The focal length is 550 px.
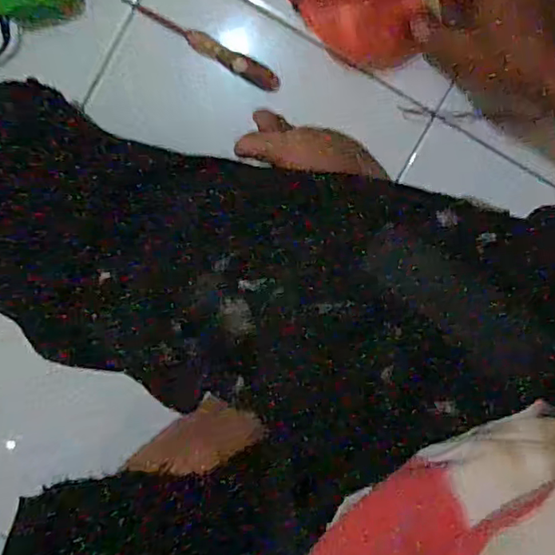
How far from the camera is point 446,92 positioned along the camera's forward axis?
49.7 centimetres

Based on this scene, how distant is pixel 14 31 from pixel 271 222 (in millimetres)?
307

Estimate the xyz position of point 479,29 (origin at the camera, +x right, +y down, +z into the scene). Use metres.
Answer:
(0.182, -0.223, 0.456)

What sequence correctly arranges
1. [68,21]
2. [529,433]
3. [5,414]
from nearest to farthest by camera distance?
[529,433] < [68,21] < [5,414]

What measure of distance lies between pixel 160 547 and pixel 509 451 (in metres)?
0.376

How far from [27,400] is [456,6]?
0.638 metres

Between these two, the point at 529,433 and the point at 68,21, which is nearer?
the point at 529,433

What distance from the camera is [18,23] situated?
551 millimetres

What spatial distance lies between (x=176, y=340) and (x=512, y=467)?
0.270 meters

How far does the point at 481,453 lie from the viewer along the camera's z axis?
0.818ft

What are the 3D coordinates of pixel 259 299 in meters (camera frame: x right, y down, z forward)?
(-0.009, 0.016, 0.474)

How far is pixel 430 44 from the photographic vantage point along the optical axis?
1.579ft

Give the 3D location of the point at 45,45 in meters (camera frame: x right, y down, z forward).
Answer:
(-0.209, -0.220, 0.558)

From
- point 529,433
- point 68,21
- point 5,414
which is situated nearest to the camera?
point 529,433

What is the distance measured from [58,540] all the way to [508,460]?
1.337ft

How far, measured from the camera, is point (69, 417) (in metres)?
0.759

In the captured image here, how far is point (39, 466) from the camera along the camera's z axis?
72.8 cm

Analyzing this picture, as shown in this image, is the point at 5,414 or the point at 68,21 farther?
the point at 5,414

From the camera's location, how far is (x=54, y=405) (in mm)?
748

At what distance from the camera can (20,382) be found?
2.355ft

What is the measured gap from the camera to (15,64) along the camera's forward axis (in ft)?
1.836

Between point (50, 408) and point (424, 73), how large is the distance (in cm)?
58.5
